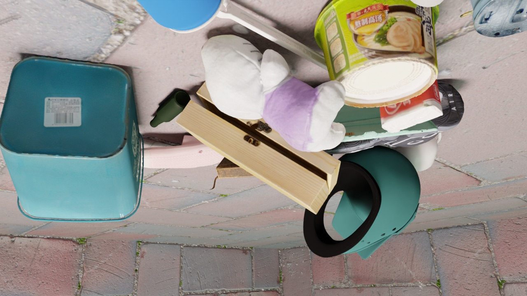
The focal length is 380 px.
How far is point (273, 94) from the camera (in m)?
0.451
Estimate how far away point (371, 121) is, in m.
0.541
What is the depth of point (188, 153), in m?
0.785
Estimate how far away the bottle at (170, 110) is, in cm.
65.8
